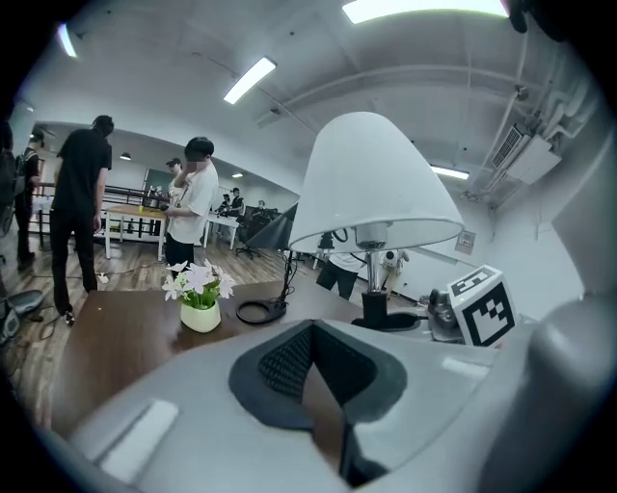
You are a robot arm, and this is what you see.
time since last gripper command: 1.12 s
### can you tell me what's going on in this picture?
it's a fisheye view of a room with a table holding a lamp and a small potted plant, a gripper in the foreground, and several people standing in the background.

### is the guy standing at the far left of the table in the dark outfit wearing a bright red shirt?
no, his shirt is black

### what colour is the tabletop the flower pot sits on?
the tabletop is dark brown.

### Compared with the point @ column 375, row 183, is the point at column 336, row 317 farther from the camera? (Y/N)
Y

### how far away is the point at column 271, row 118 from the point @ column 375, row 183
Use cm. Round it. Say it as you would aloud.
Three hundred ninety-four centimetres

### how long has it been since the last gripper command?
1.12 s

